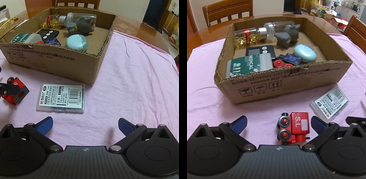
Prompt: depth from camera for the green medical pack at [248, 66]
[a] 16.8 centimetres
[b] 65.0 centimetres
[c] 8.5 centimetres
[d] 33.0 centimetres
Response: [a]

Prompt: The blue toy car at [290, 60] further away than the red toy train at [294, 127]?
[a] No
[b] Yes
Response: [b]

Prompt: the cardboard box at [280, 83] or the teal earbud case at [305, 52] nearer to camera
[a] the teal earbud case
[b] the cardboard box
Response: [b]

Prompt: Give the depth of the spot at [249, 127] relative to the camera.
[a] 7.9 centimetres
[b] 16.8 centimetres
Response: [b]

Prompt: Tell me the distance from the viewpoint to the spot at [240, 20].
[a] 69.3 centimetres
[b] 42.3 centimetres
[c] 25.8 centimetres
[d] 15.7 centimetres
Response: [b]

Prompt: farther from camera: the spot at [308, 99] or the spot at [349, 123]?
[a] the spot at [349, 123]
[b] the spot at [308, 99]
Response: [b]

